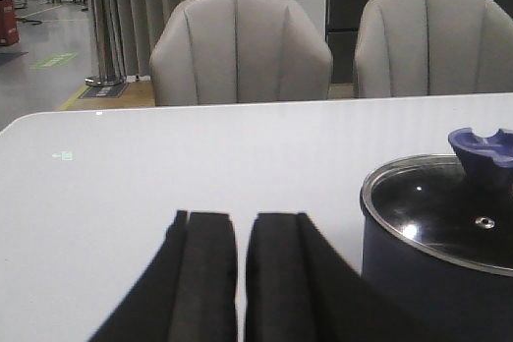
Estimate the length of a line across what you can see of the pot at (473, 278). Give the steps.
Actual span: about 14.0 cm
Opposite edges: (457, 131), (457, 339)
Span in the image = 339 - 131 = 208 px
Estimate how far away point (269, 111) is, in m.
0.853
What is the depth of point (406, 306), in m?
0.327
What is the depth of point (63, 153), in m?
0.692
